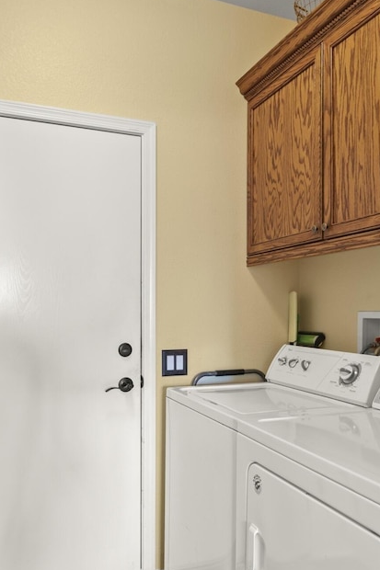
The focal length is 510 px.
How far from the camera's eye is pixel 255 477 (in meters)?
1.37

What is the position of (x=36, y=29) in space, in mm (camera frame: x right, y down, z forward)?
(-608, -1006, 2113)

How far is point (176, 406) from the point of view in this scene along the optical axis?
2.06 meters

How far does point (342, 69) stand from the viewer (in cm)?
175

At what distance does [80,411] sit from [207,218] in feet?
3.36

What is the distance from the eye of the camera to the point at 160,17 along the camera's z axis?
232 centimetres

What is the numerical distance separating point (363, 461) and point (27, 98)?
182 cm

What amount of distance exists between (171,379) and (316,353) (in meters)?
0.64

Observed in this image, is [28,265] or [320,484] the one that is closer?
[320,484]

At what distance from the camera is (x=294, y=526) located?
1165 millimetres

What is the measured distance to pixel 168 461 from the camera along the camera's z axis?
2118 millimetres

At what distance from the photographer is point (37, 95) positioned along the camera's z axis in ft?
6.90

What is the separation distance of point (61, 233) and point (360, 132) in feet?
3.92

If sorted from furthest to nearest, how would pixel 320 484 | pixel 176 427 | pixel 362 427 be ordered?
pixel 176 427 > pixel 362 427 > pixel 320 484

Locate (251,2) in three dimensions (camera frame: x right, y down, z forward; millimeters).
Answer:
(283, -1284, 2425)

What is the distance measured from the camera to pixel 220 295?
2.36 metres

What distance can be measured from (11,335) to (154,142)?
3.32 feet

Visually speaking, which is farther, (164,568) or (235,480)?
(164,568)

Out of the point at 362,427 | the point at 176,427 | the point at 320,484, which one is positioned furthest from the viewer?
the point at 176,427

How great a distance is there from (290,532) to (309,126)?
142 cm

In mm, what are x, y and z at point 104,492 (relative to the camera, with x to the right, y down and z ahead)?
(-367, 890, 2119)

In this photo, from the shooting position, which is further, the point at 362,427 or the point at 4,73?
the point at 4,73

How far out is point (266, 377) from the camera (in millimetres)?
2340
